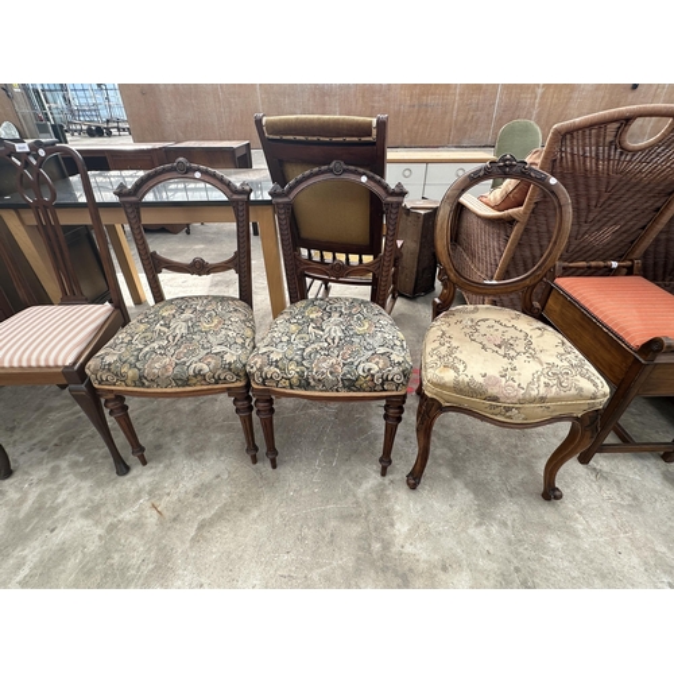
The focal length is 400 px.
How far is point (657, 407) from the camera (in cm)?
138.7
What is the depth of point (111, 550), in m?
0.99
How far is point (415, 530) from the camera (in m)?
1.04
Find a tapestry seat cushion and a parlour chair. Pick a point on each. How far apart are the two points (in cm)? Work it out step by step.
Tapestry seat cushion: at (507, 367), depth ≈ 94.7 cm
Parlour chair: at (504, 344), depth ≈ 101.5 cm
Offset in the image plane ≈ 5.8 cm
Depth offset = 101.5 - 94.7 = 6.8 cm
Straight-line distance = sqrt(offset in the image plane^2 + depth offset^2) = sqrt(5.8^2 + 6.8^2) = 8.9 cm
